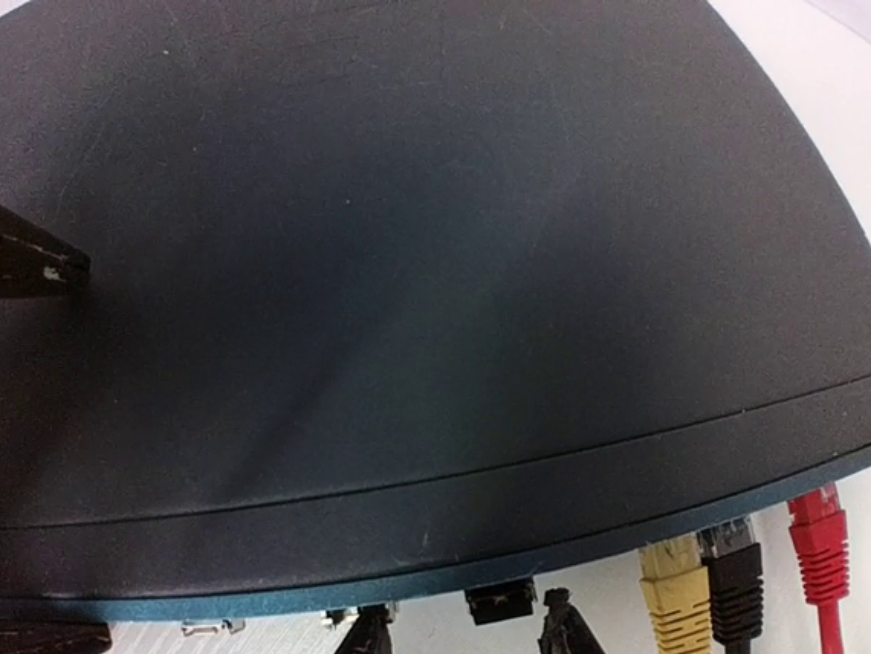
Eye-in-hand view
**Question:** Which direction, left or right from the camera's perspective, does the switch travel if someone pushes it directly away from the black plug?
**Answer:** left

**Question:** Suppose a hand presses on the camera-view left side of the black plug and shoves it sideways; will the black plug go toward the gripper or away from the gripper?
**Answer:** away from the gripper

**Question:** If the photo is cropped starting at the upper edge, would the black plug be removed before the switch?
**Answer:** no

